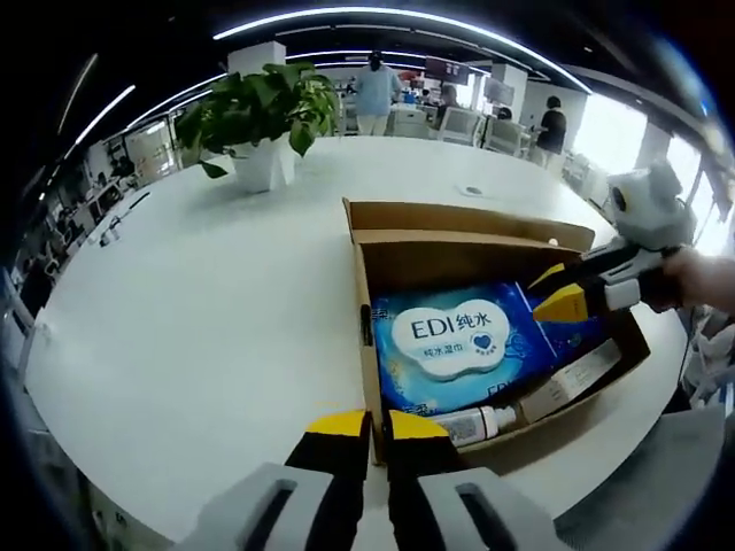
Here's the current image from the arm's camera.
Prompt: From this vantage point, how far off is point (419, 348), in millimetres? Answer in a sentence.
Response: Along the camera's viewing axis, point (419, 348) is 194 mm out.

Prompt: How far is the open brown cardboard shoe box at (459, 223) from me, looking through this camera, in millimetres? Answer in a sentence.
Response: The open brown cardboard shoe box at (459, 223) is at a depth of 339 mm.

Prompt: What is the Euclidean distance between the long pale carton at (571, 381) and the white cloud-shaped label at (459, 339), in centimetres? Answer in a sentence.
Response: The straight-line distance between the long pale carton at (571, 381) and the white cloud-shaped label at (459, 339) is 10.7 cm.

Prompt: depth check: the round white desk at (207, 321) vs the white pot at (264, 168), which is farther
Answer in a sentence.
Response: Of the two, the round white desk at (207, 321) and the white pot at (264, 168), the farther is the white pot.

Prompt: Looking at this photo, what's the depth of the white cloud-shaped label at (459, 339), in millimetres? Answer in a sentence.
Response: Looking through the camera, the white cloud-shaped label at (459, 339) is about 197 mm away.

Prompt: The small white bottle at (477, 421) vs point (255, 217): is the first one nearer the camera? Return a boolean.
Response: true

